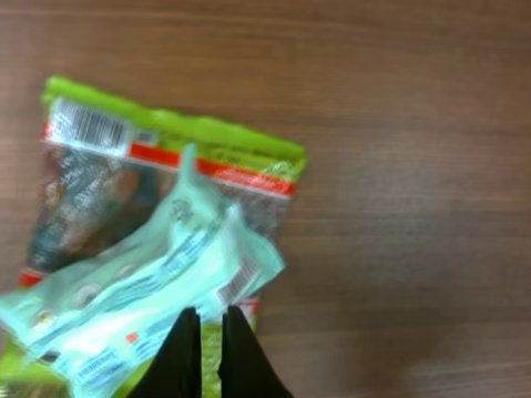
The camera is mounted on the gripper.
Prompt: If I tell someone standing where the camera is to look right of the small barcode @ [85, 128] to find the long barcode @ [248, 272], is that correct advice?
Response: yes

Prompt: Splitting the photo into two halves along a vertical line through the gripper, is the small barcode @ [85, 128] found in the right or left part?
Response: left

Prompt: From the camera's view, which side of the long barcode @ [248, 272] should I push, left or right, to slide it toward the green packet @ [115, 141]?
Response: right

